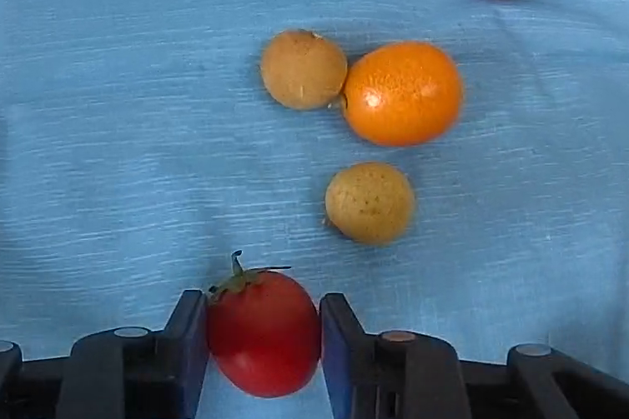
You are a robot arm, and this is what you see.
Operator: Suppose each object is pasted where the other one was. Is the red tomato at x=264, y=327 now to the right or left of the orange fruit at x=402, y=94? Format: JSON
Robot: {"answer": "right"}
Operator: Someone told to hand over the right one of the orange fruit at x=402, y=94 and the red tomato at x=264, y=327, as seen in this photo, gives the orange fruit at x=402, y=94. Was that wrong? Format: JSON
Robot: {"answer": "no"}
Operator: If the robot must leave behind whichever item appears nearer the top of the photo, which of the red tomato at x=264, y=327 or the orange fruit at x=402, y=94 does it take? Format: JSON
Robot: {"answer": "the red tomato"}
